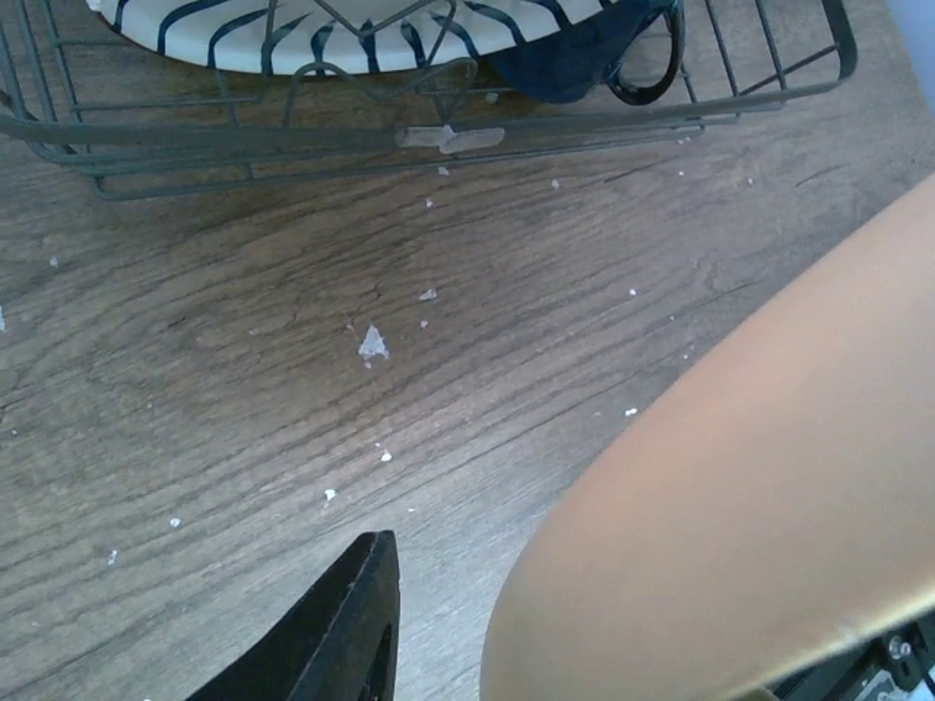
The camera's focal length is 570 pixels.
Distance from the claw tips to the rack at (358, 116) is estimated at 284 mm.
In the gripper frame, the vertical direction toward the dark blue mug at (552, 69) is up.
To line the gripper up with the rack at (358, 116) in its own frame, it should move 64 mm to the left and 59 mm up.
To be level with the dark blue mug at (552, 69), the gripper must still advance 277 mm.
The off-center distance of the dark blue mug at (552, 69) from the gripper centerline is 43 mm to the right.
